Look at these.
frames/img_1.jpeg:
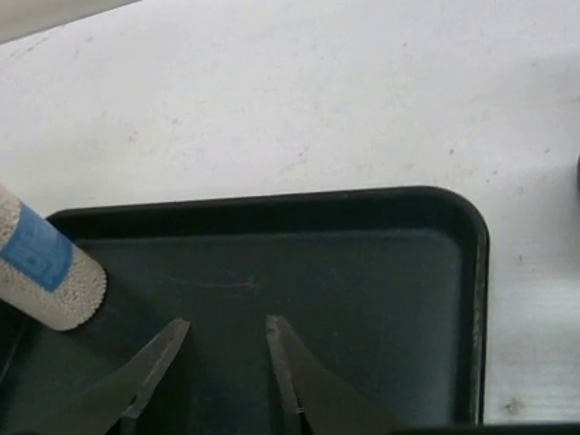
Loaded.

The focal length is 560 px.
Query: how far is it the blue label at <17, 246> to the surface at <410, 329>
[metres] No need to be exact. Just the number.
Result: 0.23
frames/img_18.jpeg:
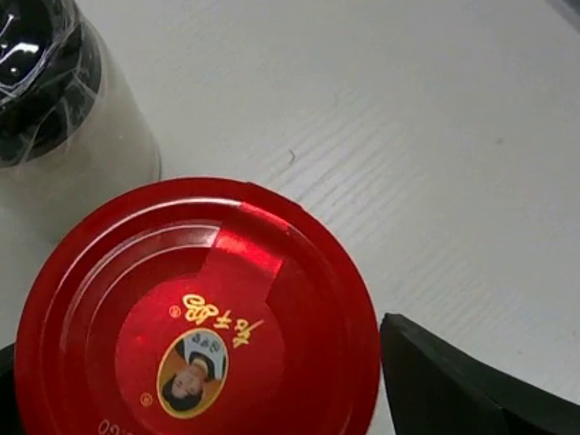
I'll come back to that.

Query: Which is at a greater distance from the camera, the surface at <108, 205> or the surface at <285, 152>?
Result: surface at <285, 152>
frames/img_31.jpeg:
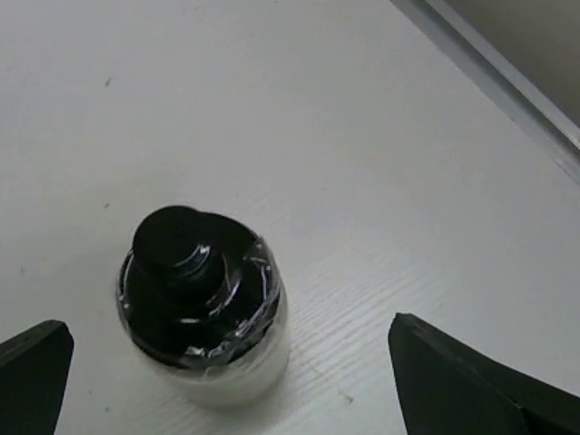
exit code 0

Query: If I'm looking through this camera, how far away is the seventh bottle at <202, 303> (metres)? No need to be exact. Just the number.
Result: 0.18
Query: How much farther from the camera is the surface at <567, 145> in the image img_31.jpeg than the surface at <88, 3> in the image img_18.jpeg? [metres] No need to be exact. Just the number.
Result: 0.08
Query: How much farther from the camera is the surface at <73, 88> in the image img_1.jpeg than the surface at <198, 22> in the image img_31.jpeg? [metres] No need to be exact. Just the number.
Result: 0.19
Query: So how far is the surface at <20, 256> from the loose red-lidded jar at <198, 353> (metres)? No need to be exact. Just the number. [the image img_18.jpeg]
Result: 0.17
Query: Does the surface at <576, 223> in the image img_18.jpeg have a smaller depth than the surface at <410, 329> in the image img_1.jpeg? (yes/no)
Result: yes
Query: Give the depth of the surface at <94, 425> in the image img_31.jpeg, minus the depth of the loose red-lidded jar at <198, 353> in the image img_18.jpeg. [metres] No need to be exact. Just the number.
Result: 0.18
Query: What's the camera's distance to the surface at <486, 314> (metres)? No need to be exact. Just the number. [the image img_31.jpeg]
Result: 0.30
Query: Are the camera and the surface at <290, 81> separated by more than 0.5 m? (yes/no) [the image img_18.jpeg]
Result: no
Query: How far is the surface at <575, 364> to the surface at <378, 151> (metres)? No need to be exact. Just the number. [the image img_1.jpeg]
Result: 0.18
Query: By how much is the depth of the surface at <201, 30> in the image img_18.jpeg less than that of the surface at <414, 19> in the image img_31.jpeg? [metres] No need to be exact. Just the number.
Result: 0.13
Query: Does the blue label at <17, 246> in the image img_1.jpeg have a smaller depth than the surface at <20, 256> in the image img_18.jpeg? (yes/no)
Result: no
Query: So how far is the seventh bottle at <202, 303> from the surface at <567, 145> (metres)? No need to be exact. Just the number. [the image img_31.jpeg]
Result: 0.27
